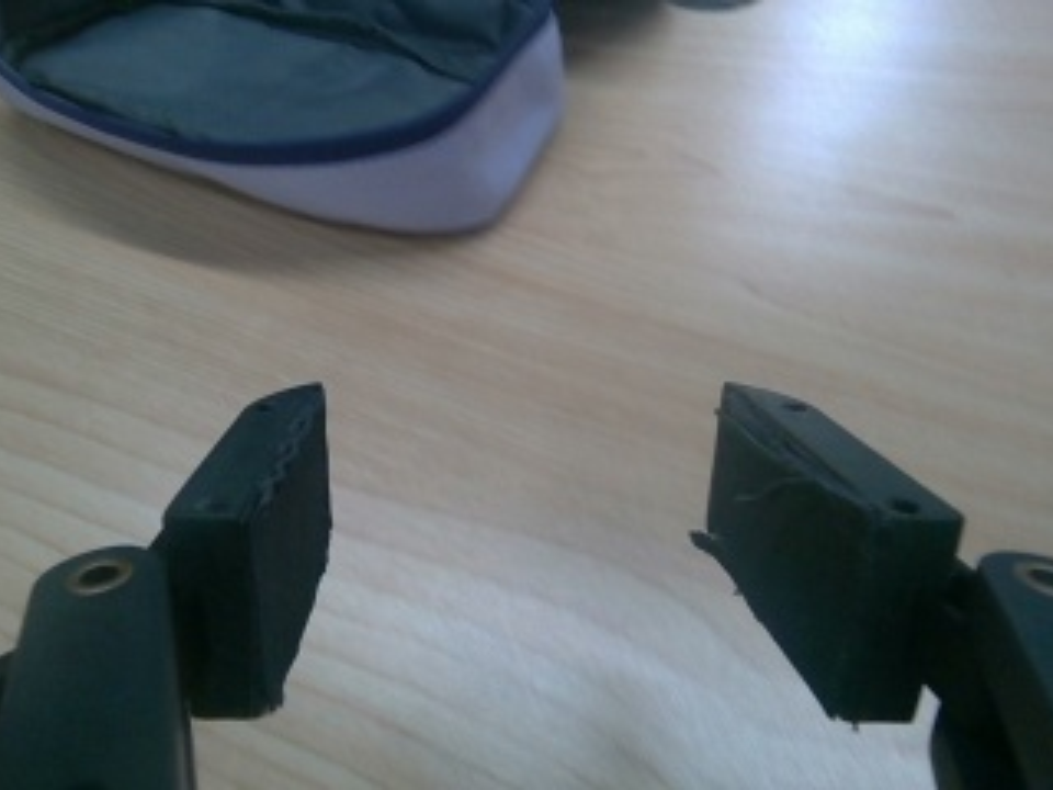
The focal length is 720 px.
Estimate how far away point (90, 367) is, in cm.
20.4
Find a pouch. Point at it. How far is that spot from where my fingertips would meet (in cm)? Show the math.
Where the fingertips would meet: at (515, 449), depth: about 11.2 cm
Pouch: at (366, 110), depth: about 25.7 cm
Ahead = object depth - fingertip depth = 25.7 - 11.2 = 14.5 cm
Right of the fingertips: about -4.2 cm
Down from the fingertips: about -11.1 cm
Straight-line distance = sqrt(ahead^2 + right^2 + down^2) = sqrt(14.5^2 + (-4.2)^2 + (-11.1)^2) = 18.7 cm
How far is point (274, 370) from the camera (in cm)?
20.0
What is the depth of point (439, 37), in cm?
27.9
